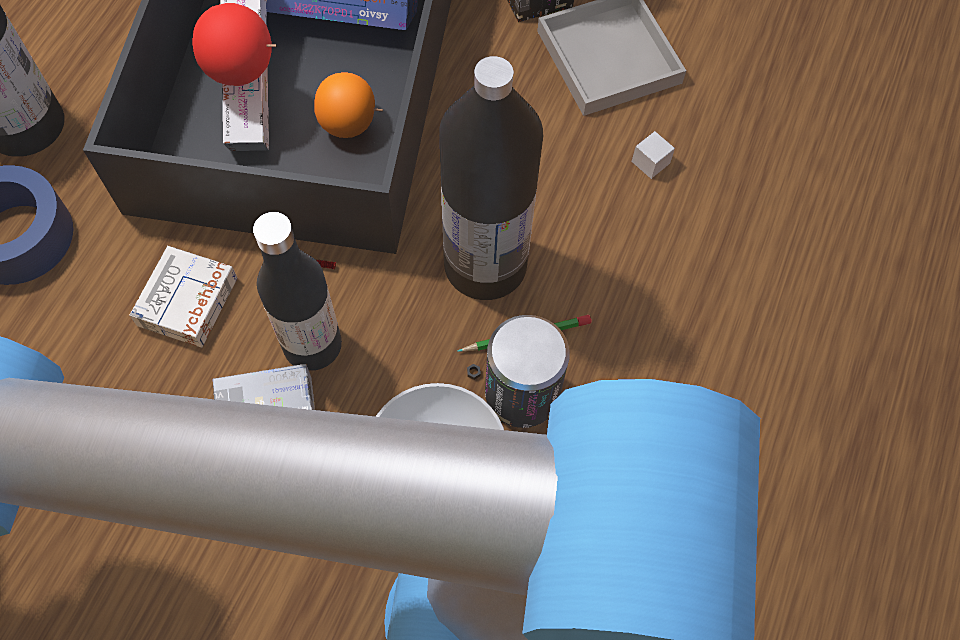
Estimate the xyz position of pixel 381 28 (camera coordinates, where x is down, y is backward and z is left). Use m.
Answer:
(-0.346, -1.170, 0.117)

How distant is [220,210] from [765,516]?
0.62 metres

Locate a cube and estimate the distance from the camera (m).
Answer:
(653, 154), 1.068 m

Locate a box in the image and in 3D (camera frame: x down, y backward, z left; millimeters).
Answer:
[184, 296], at (-24, -990, 297)

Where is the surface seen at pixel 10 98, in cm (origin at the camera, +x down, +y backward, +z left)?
(-22.8, -101.3, 48.2)

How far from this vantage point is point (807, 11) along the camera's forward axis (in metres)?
1.20

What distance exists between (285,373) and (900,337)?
623 mm

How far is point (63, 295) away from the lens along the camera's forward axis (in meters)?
1.02

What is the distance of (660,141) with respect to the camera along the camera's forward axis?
42.32 inches

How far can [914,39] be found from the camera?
1.18m

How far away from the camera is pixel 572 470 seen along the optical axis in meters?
0.47

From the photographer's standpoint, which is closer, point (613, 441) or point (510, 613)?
point (613, 441)

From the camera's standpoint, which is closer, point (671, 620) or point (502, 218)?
point (671, 620)

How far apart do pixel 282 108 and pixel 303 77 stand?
1.91 inches

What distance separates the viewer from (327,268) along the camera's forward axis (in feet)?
3.40

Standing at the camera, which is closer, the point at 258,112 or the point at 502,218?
the point at 502,218

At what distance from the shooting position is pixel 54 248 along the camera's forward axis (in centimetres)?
101.8

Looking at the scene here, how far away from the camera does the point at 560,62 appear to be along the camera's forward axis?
1136mm

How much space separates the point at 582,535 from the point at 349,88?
71.5 centimetres
